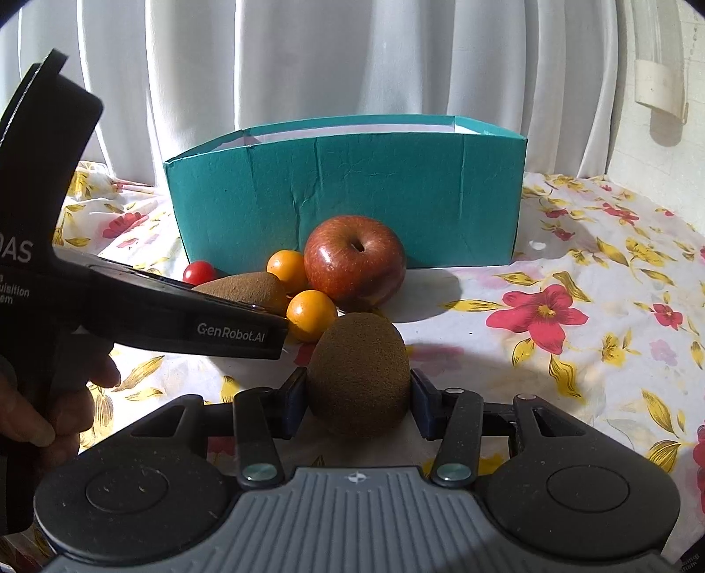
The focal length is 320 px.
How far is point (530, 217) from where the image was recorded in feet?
1.131

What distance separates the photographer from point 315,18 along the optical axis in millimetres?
367

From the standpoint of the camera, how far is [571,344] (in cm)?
18.1

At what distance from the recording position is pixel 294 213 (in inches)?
9.29

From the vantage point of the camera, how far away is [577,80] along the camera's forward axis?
1.356 ft

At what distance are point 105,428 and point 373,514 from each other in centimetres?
18.7

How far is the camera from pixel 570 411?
14.1 centimetres

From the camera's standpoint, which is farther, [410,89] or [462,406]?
[410,89]

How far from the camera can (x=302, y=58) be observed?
1.334 feet

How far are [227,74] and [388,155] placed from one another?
395mm

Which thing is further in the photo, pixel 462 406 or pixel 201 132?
pixel 201 132

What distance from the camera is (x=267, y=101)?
0.437 metres

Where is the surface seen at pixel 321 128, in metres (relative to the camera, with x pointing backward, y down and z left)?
(-0.380, -0.215, 0.044)

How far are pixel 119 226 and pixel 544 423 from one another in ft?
1.900

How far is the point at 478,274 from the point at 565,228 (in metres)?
0.174

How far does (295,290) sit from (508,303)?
15.1cm

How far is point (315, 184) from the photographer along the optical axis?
22.3cm

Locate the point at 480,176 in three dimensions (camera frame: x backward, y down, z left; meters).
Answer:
(-0.219, -0.088, -0.091)

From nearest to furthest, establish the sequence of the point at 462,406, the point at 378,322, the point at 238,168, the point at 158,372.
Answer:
the point at 462,406, the point at 378,322, the point at 158,372, the point at 238,168

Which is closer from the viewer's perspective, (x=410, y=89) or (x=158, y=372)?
(x=158, y=372)

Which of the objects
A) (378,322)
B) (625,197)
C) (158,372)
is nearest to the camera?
(378,322)

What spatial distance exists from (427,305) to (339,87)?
0.413 metres

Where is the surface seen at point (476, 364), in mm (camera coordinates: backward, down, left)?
(-176, 38, -68)
